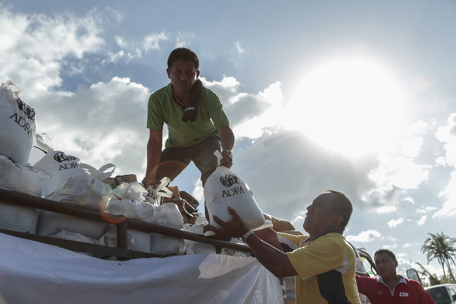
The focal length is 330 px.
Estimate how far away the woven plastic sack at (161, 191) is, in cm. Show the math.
Opposite edges: (147, 195), (169, 182)
Actual span ≈ 22.5 cm
Span in the image = √((169 − 147)² + (195 − 182)²) = 26 px
Depth = focal length × actual span ÷ span in the image = 330 × 22.5 ÷ 26 = 285.6 cm
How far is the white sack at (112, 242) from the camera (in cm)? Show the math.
Opposite edges: (98, 243), (133, 243)
Actual span ≈ 19.5 cm
Span in the image = 133 − 98 = 35 px
Depth = focal length × actual span ÷ span in the image = 330 × 19.5 ÷ 35 = 183.9 cm
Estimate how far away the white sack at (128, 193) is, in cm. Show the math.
Opposite edges: (112, 190), (147, 193)
Actual span ≈ 24.3 cm
Span in the image = √((147 − 112)² + (193 − 190)²) = 35 px
Depth = focal length × actual span ÷ span in the image = 330 × 24.3 ÷ 35 = 229.1 cm
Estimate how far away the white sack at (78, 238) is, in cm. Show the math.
Opposite edges: (51, 236), (98, 243)
Actual span ≈ 23.9 cm
Span in the image = √((98 − 51)² + (243 − 236)²) = 48 px
Depth = focal length × actual span ÷ span in the image = 330 × 23.9 ÷ 48 = 164.3 cm
